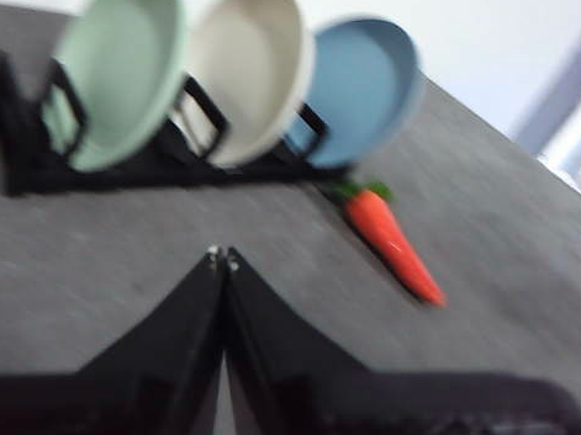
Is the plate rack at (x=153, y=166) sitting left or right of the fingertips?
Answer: left
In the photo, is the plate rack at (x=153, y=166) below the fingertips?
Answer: no
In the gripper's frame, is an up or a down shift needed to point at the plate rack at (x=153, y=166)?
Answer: down
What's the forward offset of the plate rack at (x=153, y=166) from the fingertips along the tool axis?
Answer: 403 millimetres
